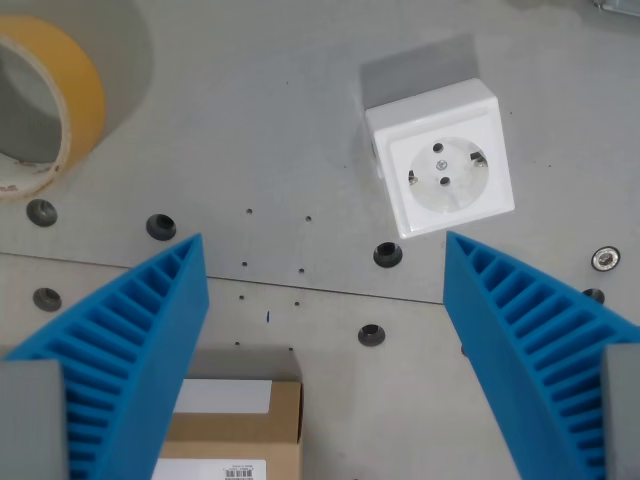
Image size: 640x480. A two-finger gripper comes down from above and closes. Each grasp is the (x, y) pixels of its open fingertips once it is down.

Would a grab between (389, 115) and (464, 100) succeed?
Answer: No

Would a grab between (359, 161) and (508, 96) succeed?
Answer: Yes

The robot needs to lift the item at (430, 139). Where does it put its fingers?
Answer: [[362, 176], [515, 134]]

